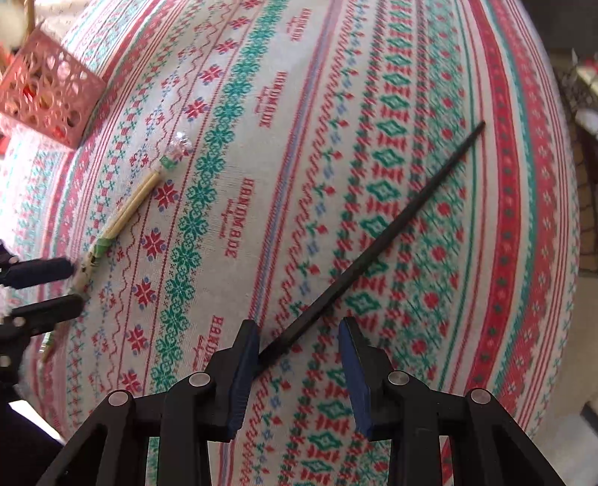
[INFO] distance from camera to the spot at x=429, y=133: 119 millimetres
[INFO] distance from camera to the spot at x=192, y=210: 132 millimetres
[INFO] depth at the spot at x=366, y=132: 124 millimetres
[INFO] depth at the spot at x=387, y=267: 116 millimetres
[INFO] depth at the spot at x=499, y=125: 111 millimetres
